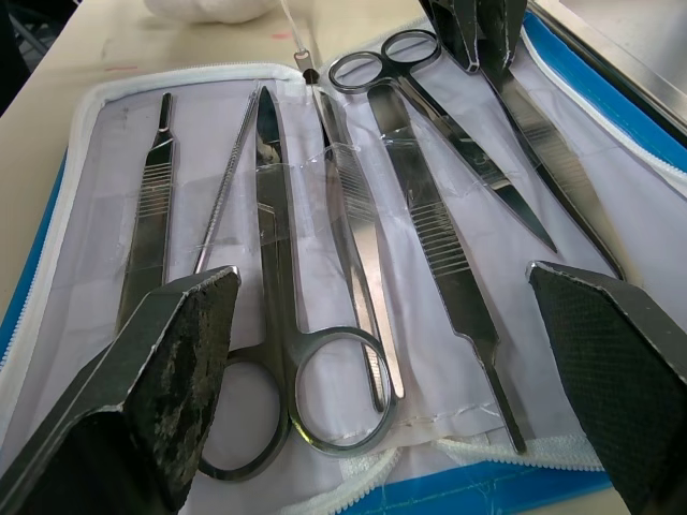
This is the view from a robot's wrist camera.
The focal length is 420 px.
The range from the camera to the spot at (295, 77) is 15.1cm.
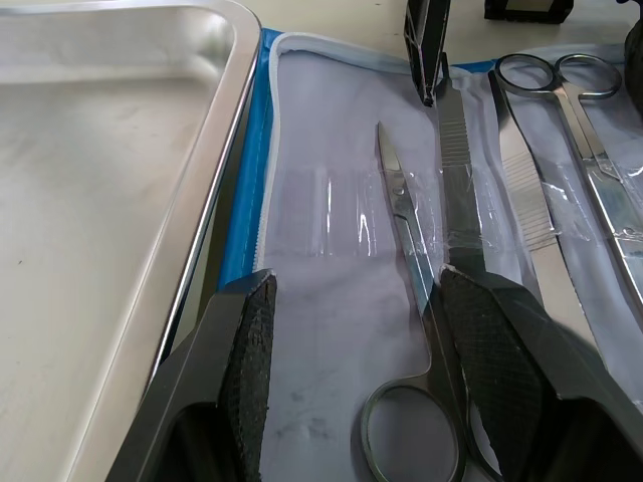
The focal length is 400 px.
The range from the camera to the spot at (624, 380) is 9.1cm.
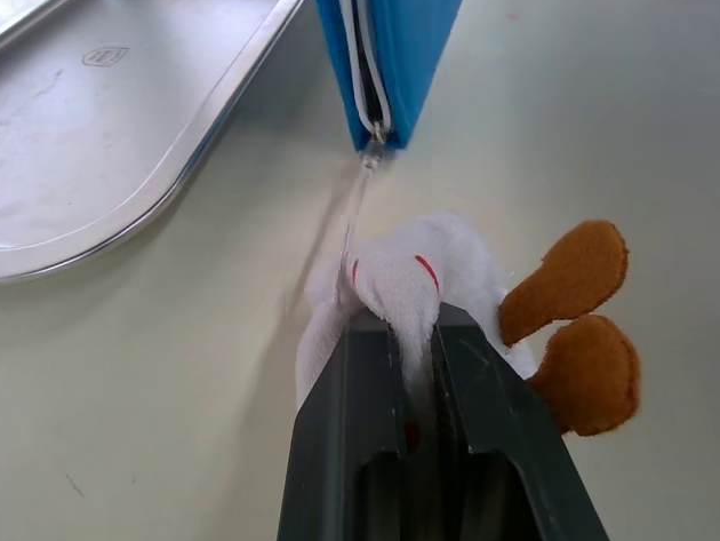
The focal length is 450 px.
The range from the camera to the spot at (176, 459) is 11.4cm.
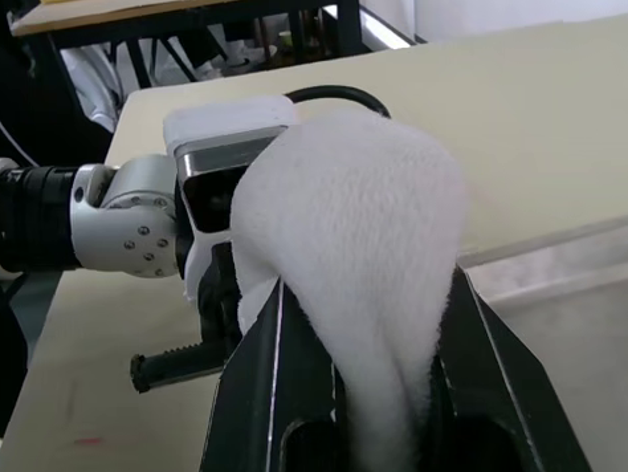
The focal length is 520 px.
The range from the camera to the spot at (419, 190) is 6.9cm.
